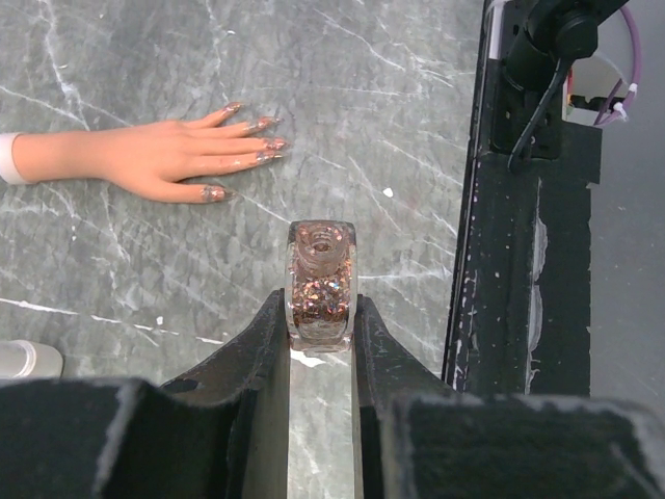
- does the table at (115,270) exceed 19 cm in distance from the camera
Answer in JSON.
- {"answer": true}
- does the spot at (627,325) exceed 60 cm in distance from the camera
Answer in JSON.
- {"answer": false}
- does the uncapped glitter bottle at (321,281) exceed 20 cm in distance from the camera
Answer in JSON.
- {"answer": false}
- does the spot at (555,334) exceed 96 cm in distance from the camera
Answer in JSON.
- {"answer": false}
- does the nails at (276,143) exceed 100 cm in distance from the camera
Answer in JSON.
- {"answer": false}
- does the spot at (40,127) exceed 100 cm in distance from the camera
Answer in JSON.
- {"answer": false}
